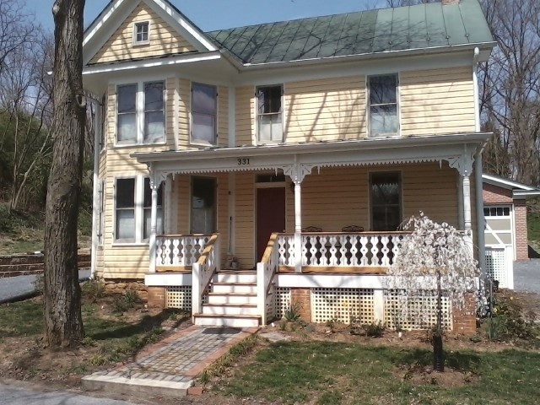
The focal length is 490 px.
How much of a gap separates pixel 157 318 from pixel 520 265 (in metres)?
17.0

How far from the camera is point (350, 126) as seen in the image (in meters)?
13.1

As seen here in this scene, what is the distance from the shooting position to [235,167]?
11.7 metres

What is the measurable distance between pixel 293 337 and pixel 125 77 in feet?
28.3

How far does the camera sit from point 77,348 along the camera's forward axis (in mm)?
8078

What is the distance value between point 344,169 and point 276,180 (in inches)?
77.0

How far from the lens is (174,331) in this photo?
9.73m

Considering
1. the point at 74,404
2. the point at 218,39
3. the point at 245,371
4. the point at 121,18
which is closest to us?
the point at 74,404

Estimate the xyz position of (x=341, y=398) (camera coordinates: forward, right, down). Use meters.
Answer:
(6.06, 0.89, 2.45)

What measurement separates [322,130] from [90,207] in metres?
19.3

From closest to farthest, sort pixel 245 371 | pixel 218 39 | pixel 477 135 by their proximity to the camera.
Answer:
pixel 245 371 → pixel 477 135 → pixel 218 39

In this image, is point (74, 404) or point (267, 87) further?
point (267, 87)

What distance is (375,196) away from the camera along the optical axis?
13.1m

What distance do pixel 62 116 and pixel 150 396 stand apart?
199 inches

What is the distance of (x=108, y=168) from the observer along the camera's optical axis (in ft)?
43.9

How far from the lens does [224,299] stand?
10.6 m

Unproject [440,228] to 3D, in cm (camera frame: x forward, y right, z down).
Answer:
(708, 248, 38)

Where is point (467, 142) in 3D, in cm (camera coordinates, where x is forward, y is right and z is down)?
(1009, 410, -125)

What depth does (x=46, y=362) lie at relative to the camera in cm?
754

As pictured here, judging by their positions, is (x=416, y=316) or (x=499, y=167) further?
(x=499, y=167)

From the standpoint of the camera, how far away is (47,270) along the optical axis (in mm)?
8258

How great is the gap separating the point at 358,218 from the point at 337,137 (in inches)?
88.4

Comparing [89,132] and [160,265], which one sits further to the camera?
[89,132]
